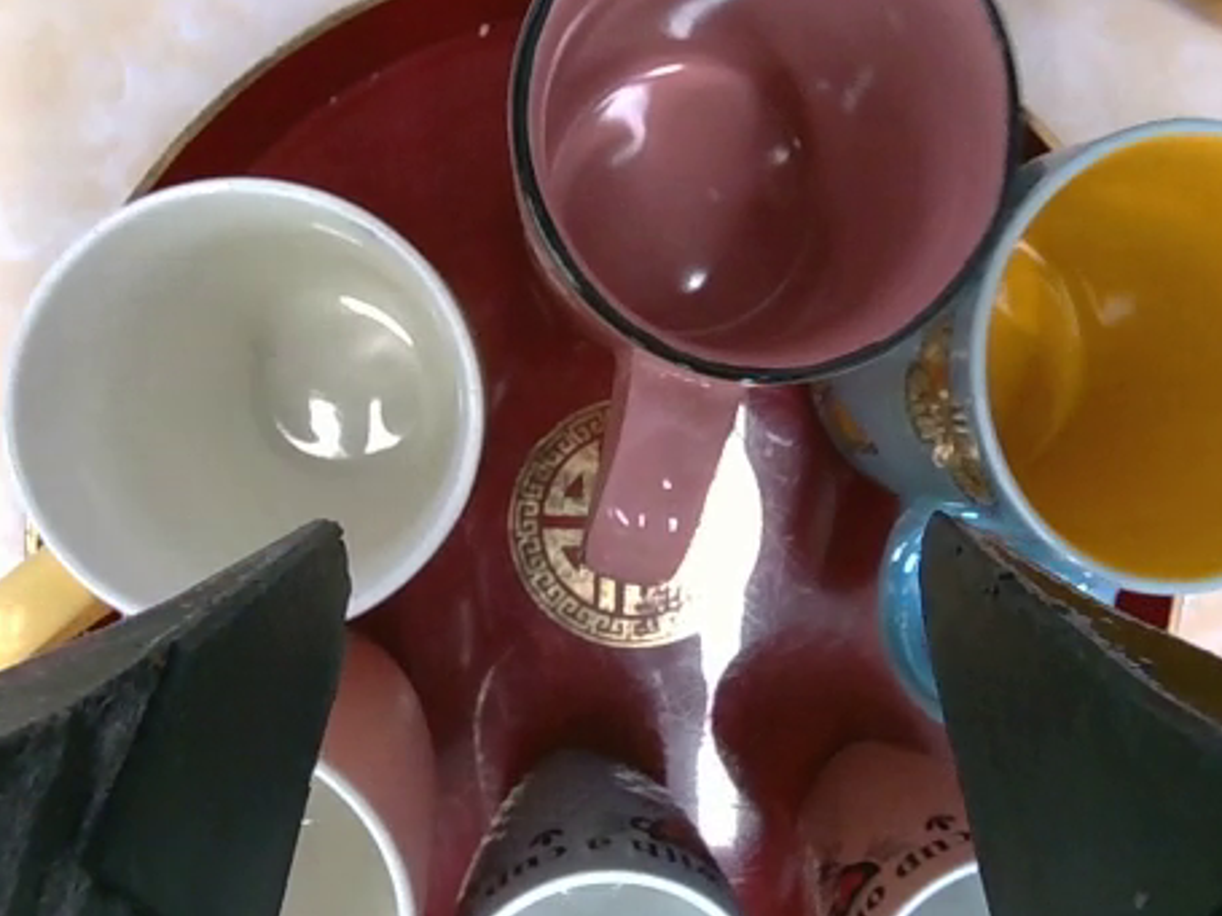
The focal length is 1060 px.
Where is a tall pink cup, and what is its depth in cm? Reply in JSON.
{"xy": [766, 122], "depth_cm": 28.6}
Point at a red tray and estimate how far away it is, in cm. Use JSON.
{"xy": [731, 686], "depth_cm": 30.1}
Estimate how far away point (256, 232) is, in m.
0.201
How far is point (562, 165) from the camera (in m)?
0.281
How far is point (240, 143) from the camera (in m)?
0.264
